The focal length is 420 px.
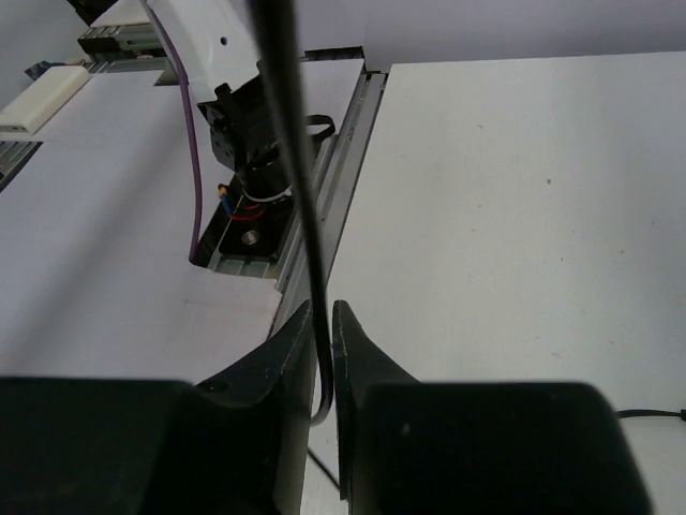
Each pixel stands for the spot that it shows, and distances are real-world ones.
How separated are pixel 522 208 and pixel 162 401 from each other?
1.463 ft

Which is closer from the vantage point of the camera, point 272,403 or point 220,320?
point 272,403

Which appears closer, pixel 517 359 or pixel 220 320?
pixel 517 359

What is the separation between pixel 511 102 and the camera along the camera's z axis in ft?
1.760

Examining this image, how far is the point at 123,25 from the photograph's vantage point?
0.844 metres

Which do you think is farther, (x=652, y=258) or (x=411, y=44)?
(x=411, y=44)

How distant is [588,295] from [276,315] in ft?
0.925

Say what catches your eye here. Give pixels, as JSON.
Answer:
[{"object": "cable", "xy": [285, 129]}]

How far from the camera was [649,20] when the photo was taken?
0.551 meters

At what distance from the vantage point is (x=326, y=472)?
1.020ft

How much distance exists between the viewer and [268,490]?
0.245 ft

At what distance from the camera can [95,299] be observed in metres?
0.459

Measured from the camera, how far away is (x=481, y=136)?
50.5 cm

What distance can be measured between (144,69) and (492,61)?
0.630 meters

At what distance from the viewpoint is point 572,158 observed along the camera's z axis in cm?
45.7

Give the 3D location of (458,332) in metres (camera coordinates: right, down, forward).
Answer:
(0.098, 0.058, 0.360)

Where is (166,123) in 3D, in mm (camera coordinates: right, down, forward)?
(-279, -220, 657)

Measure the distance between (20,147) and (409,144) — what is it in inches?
25.31
